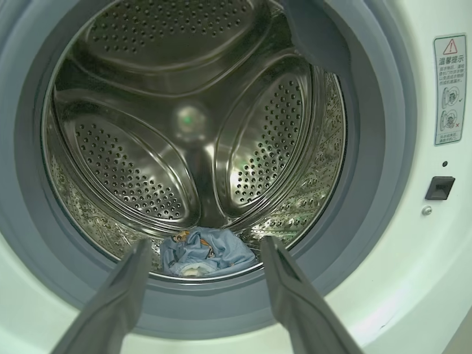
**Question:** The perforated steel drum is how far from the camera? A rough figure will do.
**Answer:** The perforated steel drum sits about 48 cm away.

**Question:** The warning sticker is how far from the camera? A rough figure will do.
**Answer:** The warning sticker sits about 19 cm away.

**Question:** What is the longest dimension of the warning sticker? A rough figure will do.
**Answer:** I make the warning sticker about 8 cm.

